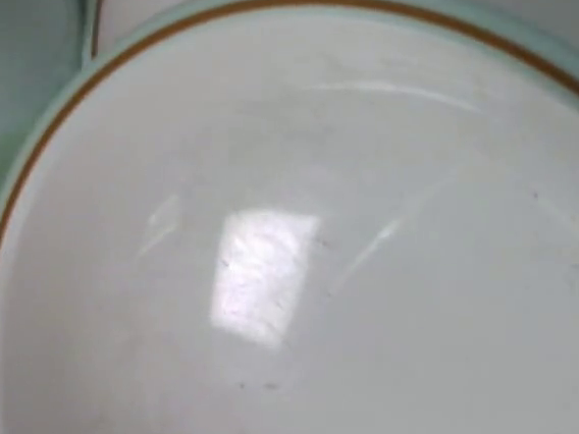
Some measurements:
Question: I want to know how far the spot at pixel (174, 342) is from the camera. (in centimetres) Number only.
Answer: 15.5

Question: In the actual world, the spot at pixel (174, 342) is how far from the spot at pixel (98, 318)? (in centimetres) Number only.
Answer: 1.3

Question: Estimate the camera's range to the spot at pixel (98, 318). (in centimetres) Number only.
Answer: 15.8

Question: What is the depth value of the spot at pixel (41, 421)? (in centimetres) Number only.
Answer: 16.2

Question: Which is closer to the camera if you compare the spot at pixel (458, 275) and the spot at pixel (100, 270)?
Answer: spot at pixel (458, 275)

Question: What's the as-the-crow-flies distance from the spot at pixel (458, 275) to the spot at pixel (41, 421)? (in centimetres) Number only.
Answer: 7.7

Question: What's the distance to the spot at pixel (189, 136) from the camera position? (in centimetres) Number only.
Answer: 13.9

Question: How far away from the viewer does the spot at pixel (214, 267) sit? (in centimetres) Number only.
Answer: 14.9

